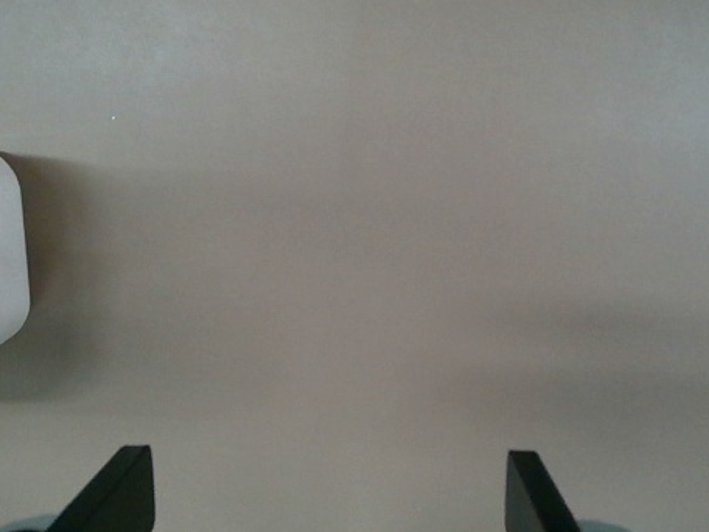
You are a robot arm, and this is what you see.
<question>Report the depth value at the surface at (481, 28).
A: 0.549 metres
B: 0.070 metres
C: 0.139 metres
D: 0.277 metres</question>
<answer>A</answer>
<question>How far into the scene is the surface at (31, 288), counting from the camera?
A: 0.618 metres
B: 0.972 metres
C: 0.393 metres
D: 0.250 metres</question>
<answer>A</answer>
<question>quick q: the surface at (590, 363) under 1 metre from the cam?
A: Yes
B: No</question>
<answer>A</answer>
